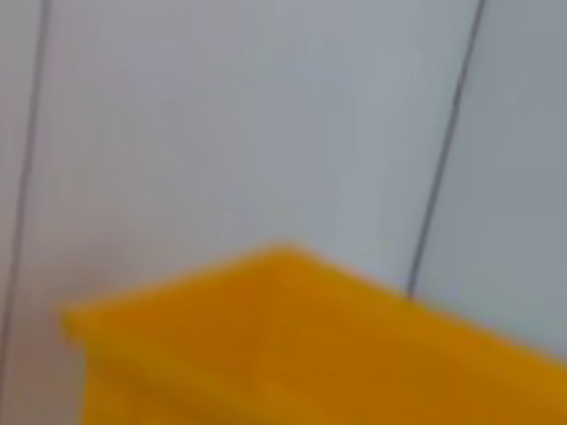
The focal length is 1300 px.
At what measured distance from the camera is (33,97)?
493 mm

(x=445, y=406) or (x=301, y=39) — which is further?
(x=301, y=39)

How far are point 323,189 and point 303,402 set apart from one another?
7.70 inches

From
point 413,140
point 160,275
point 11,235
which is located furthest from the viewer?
point 413,140

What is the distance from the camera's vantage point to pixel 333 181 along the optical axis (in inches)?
28.75

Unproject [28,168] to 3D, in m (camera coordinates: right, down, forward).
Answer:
(-0.097, -0.017, 0.501)

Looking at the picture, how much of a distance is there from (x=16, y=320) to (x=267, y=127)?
17.8cm

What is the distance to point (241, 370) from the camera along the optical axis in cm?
54.2

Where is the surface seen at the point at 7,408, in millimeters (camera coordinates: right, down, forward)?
(-113, 81, 536)

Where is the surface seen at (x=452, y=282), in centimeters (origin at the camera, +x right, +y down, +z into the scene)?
(11.3, 4.7, 87.0)

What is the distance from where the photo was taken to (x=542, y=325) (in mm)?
842

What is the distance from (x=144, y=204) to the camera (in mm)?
573

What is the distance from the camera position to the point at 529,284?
2.763 ft

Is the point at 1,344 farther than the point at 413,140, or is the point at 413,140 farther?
the point at 413,140

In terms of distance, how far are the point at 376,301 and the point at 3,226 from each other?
0.150 meters

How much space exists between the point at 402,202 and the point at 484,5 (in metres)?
0.134

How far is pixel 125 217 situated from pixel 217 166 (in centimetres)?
6.8

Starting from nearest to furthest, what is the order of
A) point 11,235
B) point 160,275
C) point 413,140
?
point 11,235, point 160,275, point 413,140

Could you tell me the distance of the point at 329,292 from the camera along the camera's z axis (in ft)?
1.764

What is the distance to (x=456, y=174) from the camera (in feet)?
2.812

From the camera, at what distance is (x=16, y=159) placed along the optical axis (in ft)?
1.625

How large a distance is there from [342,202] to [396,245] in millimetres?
106

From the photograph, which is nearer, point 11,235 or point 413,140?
point 11,235
